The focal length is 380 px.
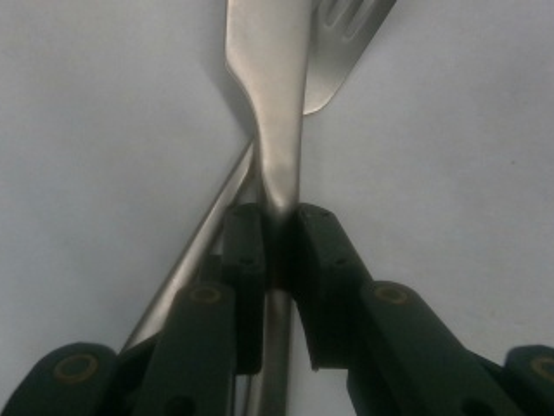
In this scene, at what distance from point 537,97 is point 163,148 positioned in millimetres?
107

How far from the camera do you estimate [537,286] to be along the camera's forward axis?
12.5 cm

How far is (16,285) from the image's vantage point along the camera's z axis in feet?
0.354

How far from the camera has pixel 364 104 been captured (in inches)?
4.26

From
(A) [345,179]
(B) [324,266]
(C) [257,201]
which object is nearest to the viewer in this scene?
(B) [324,266]

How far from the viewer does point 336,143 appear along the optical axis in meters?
0.109

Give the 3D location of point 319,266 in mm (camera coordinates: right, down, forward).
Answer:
(8, 11, 71)

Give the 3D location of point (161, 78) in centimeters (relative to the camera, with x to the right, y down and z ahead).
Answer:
(-3.2, -3.5, 10.1)

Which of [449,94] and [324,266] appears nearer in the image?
[324,266]

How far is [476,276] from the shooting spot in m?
0.123

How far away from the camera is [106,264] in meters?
0.110

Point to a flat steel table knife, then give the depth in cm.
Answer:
[270,104], 8.5 cm

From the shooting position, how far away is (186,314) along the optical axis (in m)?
0.059

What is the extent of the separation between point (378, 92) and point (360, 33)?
0.054ft

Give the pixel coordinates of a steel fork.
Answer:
[348,44]

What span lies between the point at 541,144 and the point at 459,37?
4.0 cm

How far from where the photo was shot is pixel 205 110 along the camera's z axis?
0.340 feet

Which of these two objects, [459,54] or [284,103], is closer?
[284,103]

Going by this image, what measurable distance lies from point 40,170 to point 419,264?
0.381 feet
